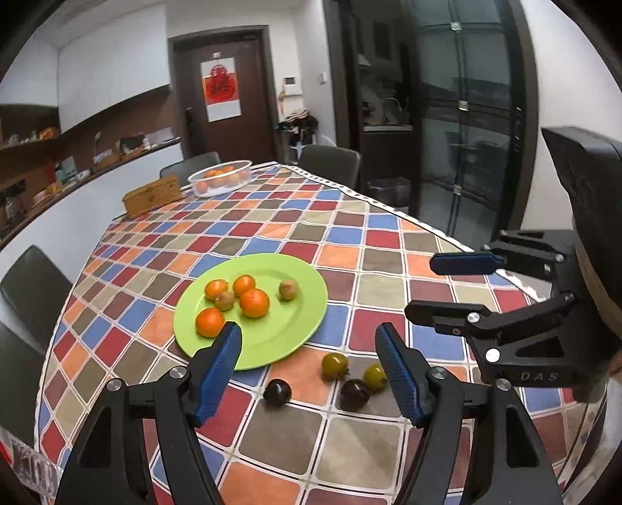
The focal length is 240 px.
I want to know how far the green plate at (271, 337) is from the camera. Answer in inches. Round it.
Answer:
Roughly 11 inches from the viewpoint.
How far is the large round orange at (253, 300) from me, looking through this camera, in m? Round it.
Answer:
0.30 metres from the camera.
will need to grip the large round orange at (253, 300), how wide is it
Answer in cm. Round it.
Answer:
Probably around 4 centimetres.
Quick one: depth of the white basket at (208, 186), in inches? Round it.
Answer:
About 31 inches from the camera.
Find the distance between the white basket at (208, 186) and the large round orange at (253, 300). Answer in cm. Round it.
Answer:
Approximately 66 centimetres.
